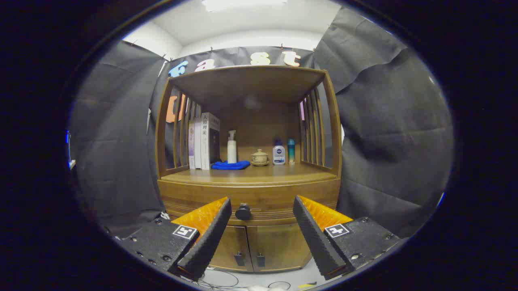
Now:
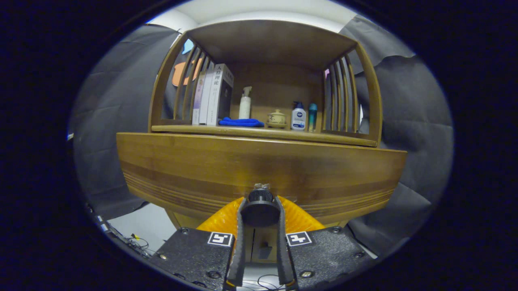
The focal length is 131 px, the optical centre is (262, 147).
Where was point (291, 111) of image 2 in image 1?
[272, 148]
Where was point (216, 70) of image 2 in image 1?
[203, 119]
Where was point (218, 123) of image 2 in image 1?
[211, 168]
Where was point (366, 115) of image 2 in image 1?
[346, 134]
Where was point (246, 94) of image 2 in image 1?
[231, 138]
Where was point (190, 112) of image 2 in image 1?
[186, 157]
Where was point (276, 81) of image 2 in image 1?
[256, 120]
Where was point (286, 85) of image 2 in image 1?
[265, 123]
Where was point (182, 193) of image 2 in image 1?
hidden
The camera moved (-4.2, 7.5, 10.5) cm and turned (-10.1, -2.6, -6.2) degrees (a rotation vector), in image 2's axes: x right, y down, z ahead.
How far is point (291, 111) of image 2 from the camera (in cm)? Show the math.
Same point in image 1: (272, 148)
Lens distortion: too large to triangulate
Depth by eye ~ 54.2 cm
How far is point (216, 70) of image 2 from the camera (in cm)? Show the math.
Same point in image 1: (203, 119)
Lens distortion: too large to triangulate
Depth by eye ~ 36.5 cm
